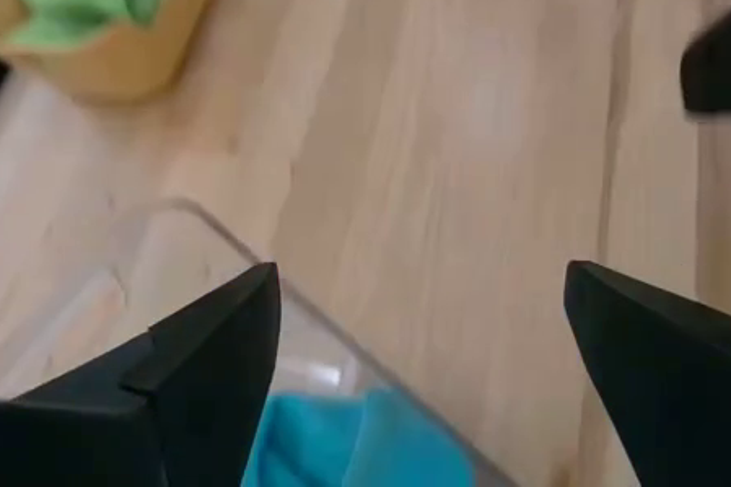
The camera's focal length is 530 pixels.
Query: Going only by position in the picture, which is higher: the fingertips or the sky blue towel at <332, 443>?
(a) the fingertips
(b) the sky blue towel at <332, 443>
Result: (a) the fingertips
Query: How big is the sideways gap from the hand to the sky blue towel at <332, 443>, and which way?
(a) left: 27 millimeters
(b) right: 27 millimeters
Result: (a) left: 27 millimeters
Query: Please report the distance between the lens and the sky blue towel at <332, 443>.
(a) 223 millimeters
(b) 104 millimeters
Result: (a) 223 millimeters
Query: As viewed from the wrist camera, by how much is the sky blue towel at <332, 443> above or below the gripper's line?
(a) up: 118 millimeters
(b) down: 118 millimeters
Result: (b) down: 118 millimeters
